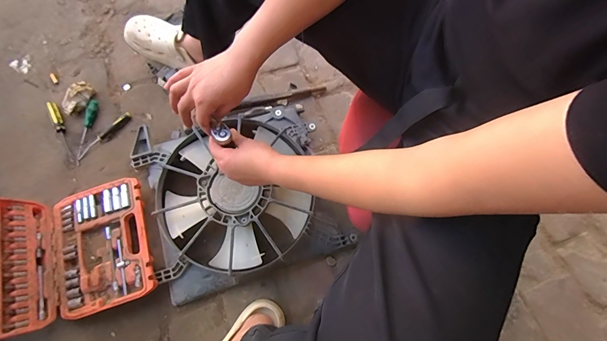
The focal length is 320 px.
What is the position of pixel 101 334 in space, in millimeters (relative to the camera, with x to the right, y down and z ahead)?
(-399, 324, 632)

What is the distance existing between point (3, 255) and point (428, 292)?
732 mm

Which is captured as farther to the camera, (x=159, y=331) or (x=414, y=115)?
(x=159, y=331)

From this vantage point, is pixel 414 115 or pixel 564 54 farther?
pixel 414 115

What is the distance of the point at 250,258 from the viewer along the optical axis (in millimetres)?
647

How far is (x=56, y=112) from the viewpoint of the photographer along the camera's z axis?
0.769 metres

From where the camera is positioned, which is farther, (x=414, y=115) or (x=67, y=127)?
(x=67, y=127)

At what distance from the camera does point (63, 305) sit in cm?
62.9

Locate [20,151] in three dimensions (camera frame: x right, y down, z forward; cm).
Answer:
(-66.8, -4.5, 75.3)

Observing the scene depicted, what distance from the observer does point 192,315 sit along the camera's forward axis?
654 mm

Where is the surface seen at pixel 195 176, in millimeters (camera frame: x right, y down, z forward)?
(-223, 11, 661)

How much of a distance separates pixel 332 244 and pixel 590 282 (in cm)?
58.5

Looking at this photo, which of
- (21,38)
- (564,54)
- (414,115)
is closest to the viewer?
(564,54)

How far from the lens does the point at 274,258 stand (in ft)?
2.072

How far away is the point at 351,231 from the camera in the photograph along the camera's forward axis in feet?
2.302

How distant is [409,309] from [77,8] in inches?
43.65

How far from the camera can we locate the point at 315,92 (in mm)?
825

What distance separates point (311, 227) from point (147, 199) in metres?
0.385

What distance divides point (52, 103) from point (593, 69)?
979 millimetres

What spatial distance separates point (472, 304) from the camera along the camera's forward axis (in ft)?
0.901

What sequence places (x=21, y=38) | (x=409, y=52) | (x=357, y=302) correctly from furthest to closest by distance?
(x=21, y=38), (x=409, y=52), (x=357, y=302)

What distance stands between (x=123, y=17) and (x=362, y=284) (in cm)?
98.6

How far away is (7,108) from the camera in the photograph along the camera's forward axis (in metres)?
0.783
